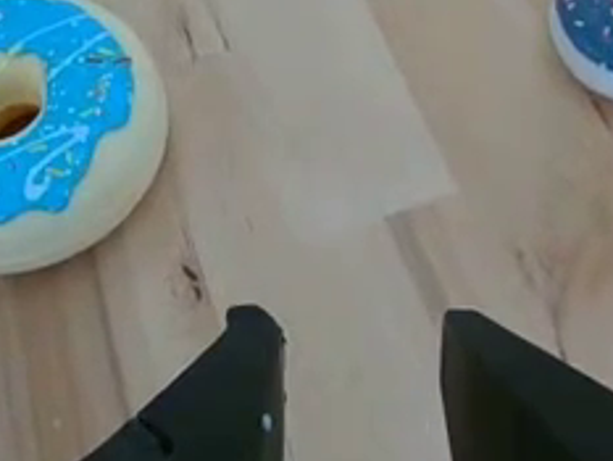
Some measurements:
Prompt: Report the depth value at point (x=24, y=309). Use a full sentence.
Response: In this image, the depth of point (x=24, y=309) is roughly 0.223 m.

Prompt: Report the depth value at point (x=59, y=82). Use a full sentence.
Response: In this image, the depth of point (x=59, y=82) is roughly 0.219 m.

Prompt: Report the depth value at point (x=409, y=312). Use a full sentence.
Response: In this image, the depth of point (x=409, y=312) is roughly 0.211 m.

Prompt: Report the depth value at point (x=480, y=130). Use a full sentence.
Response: In this image, the depth of point (x=480, y=130) is roughly 0.232 m.

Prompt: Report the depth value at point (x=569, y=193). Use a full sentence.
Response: In this image, the depth of point (x=569, y=193) is roughly 0.220 m.

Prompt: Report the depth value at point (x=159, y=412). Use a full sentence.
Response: In this image, the depth of point (x=159, y=412) is roughly 0.078 m.

